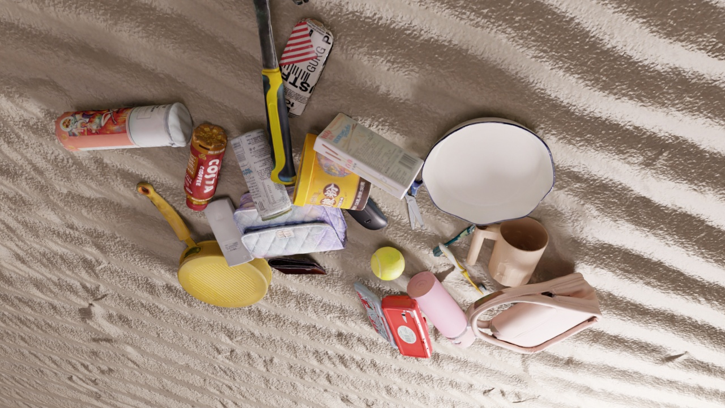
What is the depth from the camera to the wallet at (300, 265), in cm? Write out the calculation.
Opposite edges: (269, 265), (322, 267)
Physical span parallel to the image plane: about 10.7 cm
Span in the image = sqrt((322 - 269)^2 + (267 - 265)^2) = 53 px
Focal length: about 520 px
Depth = focal length * physical span / span in the image = 520 * 10.7 / 53 = 105.0 cm
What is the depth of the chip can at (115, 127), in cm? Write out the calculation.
Opposite edges: (55, 129), (193, 124)
Physical span parallel to the image plane: about 23.2 cm
Span in the image = sqrt((193 - 55)^2 + (129 - 124)^2) = 138 px
Depth = focal length * physical span / span in the image = 520 * 23.2 / 138 = 87.4 cm
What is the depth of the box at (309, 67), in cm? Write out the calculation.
Opposite edges: (326, 27), (288, 114)
Physical span parallel to the image plane: about 13.9 cm
Span in the image = sqrt((326 - 288)^2 + (114 - 27)^2) = 95 px
Depth = focal length * physical span / span in the image = 520 * 13.9 / 95 = 76.1 cm
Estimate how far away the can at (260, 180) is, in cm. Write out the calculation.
Opposite edges: (246, 132), (278, 216)
Physical span parallel to the image plane: about 15.0 cm
Span in the image = sqrt((278 - 246)^2 + (216 - 132)^2) = 90 px
Depth = focal length * physical span / span in the image = 520 * 15.0 / 90 = 86.7 cm
